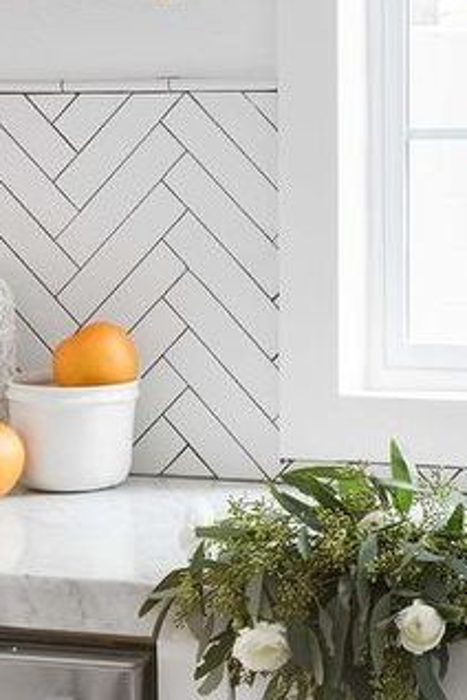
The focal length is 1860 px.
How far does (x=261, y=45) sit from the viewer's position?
2214mm

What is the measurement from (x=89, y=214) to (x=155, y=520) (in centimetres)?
45

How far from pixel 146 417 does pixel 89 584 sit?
57 cm

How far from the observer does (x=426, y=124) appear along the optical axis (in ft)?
7.38

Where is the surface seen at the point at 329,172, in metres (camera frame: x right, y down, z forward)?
(0.11, -0.21, 2.18)

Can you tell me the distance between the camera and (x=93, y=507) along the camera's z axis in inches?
83.1

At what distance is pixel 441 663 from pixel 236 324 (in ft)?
2.42

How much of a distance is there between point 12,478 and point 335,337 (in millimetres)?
408

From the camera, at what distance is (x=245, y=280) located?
2257mm

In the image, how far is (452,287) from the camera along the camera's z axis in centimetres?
225

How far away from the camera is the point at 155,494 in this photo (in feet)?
7.20

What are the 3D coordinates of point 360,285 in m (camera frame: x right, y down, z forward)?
(0.15, -0.08, 2.25)

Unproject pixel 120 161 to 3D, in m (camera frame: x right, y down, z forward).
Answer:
(-0.14, -0.23, 2.29)

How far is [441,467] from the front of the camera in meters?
2.17

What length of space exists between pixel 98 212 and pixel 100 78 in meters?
0.17

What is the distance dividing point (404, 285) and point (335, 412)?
18 centimetres

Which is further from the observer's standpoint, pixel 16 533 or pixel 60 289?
pixel 60 289

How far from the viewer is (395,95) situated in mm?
2243

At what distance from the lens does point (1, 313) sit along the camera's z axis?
7.35 ft
